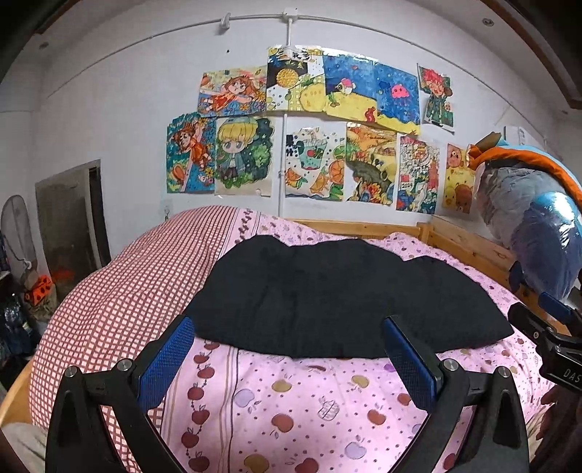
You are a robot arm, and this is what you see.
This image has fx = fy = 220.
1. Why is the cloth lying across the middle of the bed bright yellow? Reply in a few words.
It's black, not yellow.
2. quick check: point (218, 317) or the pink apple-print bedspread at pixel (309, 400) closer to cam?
The pink apple-print bedspread at pixel (309, 400).
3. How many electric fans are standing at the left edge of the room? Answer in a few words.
One fan
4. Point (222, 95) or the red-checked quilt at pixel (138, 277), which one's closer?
The red-checked quilt at pixel (138, 277).
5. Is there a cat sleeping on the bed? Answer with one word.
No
